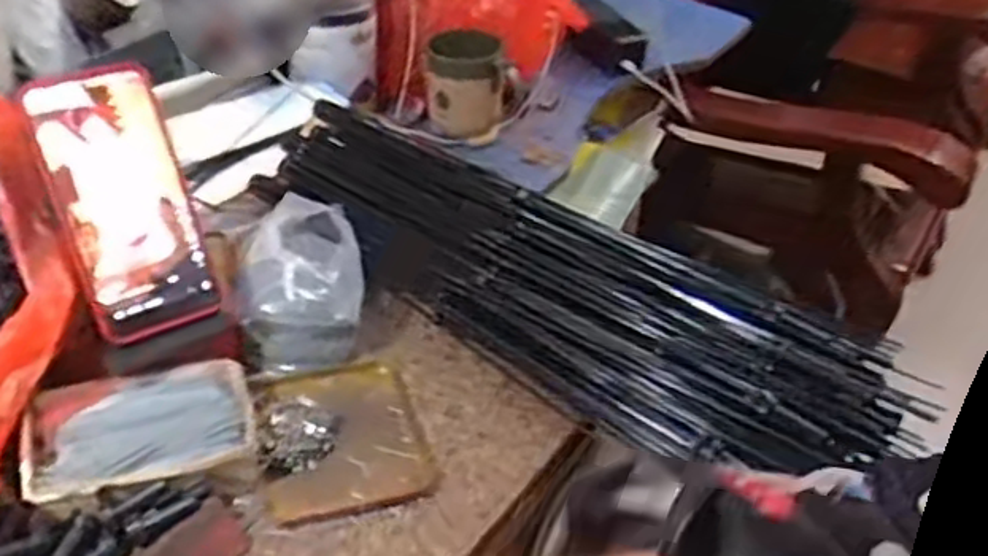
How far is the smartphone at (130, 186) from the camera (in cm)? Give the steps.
Edges: (80, 69), (168, 330)
Actual size parallel to the image plane ≈ 17.1 cm
Size in pixels = √((168 - 80)² + (330 - 69)²) = 275 px
Focal length ≈ 910 px
Distance from the camera = focal length × actual size / size in pixels = 910 × 17.1 / 275 = 56.6 cm
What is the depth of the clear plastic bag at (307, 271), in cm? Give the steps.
Edges: (290, 192), (290, 371)
Actual size parallel to the image plane ≈ 12.9 cm
Size in pixels = 371 - 192 = 179 px
Distance from the camera = focal length × actual size / size in pixels = 910 × 12.9 / 179 = 65.6 cm
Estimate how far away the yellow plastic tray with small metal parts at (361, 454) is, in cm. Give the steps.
Edges: (264, 495), (438, 467)
Actual size parallel to the image plane ≈ 11.4 cm
Size in pixels = √((438 - 264)² + (495 - 467)²) = 176 px
Distance from the camera = focal length × actual size / size in pixels = 910 × 11.4 / 176 = 58.9 cm
